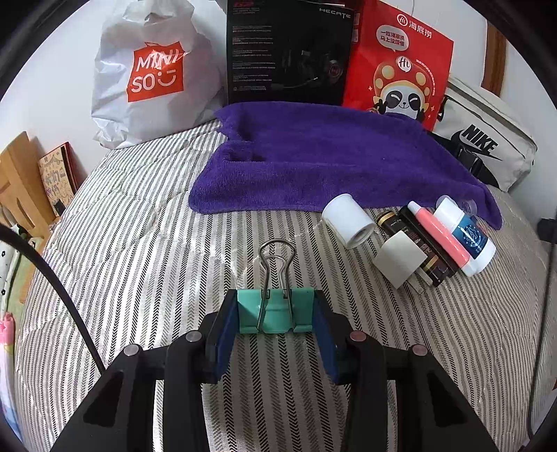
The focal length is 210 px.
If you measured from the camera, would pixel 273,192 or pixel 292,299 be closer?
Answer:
pixel 292,299
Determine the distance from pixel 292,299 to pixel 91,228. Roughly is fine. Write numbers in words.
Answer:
eight inches
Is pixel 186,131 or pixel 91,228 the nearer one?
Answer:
pixel 91,228
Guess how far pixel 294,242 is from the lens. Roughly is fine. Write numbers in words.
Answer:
six inches
